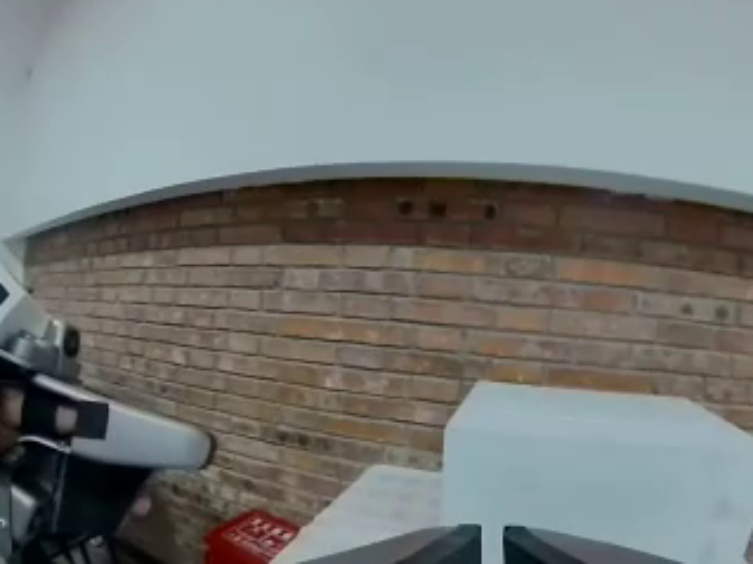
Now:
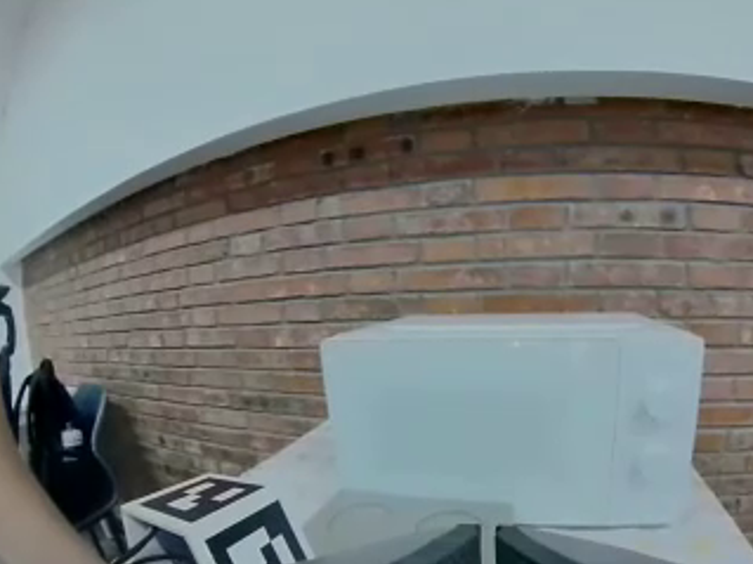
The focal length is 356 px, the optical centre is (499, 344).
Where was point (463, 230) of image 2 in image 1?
[538, 303]
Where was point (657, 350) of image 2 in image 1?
[739, 458]
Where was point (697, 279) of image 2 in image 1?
[738, 370]
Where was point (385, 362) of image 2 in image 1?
[513, 454]
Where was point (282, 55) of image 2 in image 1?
[377, 95]
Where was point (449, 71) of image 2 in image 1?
[558, 157]
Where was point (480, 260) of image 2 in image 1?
[551, 334]
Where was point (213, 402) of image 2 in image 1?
[242, 431]
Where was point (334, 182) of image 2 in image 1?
[409, 234]
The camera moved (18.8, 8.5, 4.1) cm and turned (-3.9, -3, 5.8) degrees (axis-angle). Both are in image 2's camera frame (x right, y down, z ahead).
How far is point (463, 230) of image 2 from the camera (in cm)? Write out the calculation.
In image 1: (538, 303)
Lens distortion: small
Corrected for the turn = (538, 303) rotated by (3.9, 3, -5.8) degrees = (552, 273)
Disparity in x = 552 − 463 = 89 px
Pixels from centre = 552 − 499 = 53 px
Depth = (focal length × move right − pixels from centre × move ahead) / disparity = (356 × 18.8 − 53 × 4.1) / 89 = (6692.8 − 217.3) / 89 = 6475.5 / 89 = 72.8 cm
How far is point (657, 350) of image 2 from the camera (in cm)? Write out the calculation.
In image 1: (739, 458)
Lens distortion: too large to triangulate
Estimated depth ≈ 37.2 cm
